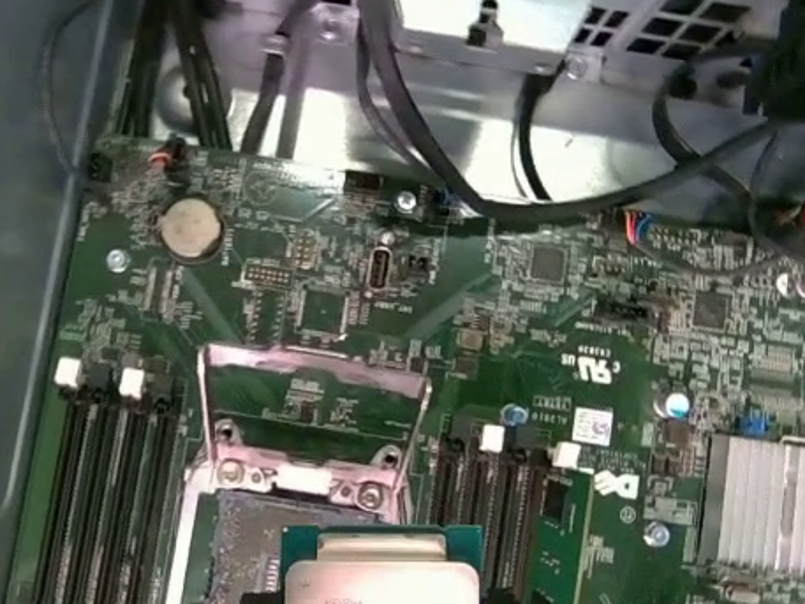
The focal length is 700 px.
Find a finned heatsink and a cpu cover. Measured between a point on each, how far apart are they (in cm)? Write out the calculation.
Finned heatsink: at (777, 506), depth: about 22.5 cm
Cpu cover: at (310, 367), depth: about 23.7 cm
Difference across the image: about 15.8 cm
Depth difference = 23.7 - 22.5 = 1.2 cm
Straight-line distance = sqrt(difference across the image^2 + depth difference^2) = sqrt(15.8^2 + 1.2^2) = 15.8 cm
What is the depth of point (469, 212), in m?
0.24
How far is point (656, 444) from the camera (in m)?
0.24
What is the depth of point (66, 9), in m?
0.21
